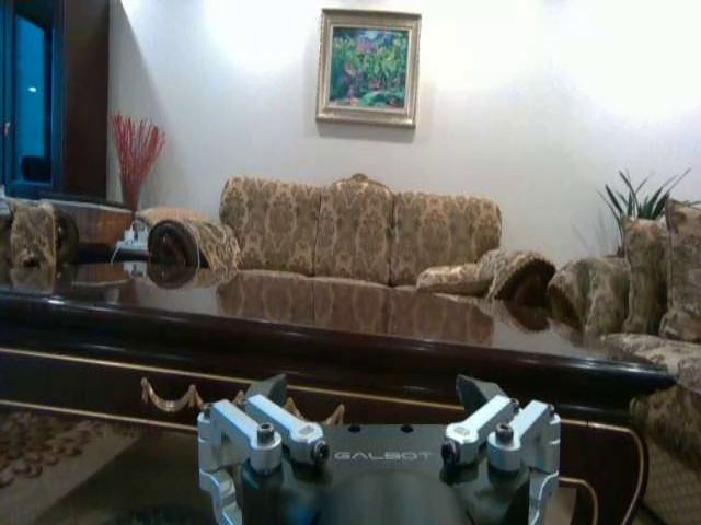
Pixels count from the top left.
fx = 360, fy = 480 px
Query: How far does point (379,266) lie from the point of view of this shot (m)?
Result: ~2.576 metres
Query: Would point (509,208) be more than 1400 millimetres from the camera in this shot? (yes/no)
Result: Yes
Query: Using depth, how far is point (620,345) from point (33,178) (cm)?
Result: ~380.1 centimetres
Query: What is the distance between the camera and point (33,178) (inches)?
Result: ~106.3 inches
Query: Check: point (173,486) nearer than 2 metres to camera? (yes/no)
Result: Yes
